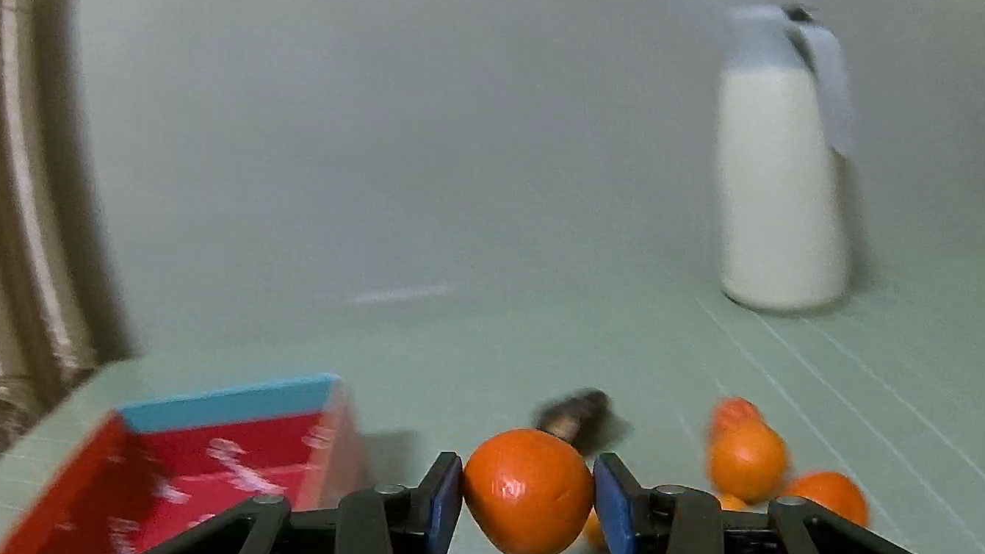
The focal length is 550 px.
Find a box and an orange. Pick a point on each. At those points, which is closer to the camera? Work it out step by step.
Box: at (160, 467), depth: about 30.0 cm
Orange: at (527, 484), depth: about 12.5 cm
Compare the depths: 12.5 < 30.0
Closer to the camera: orange
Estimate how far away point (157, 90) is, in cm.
48.9
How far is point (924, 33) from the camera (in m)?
0.455
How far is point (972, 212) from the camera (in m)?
0.528
